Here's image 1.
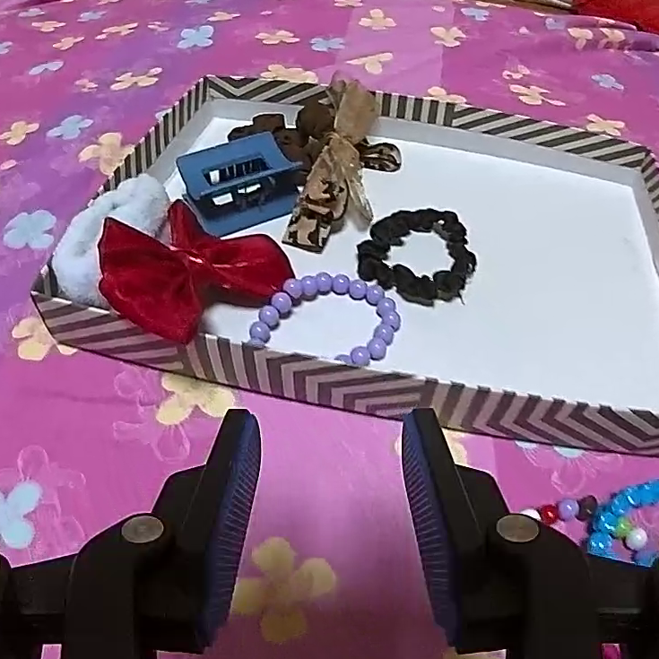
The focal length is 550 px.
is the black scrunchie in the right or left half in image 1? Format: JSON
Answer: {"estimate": "right"}
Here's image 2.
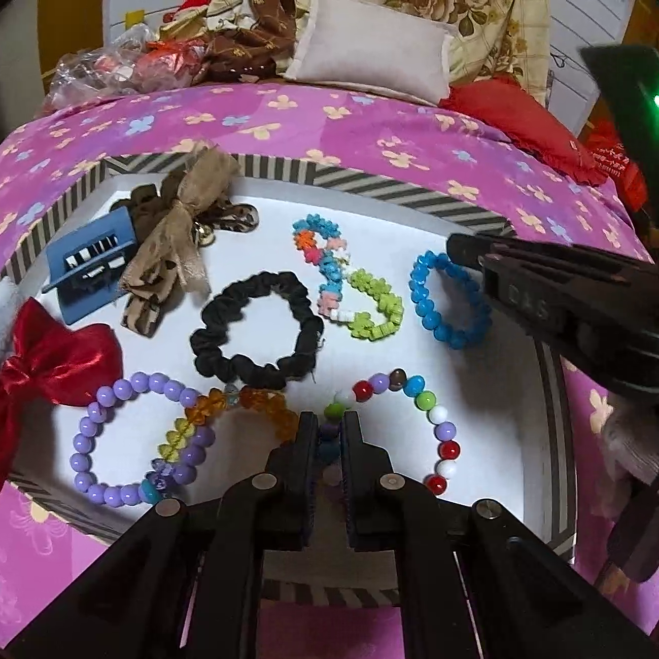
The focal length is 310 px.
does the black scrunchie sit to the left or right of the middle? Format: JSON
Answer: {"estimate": "left"}
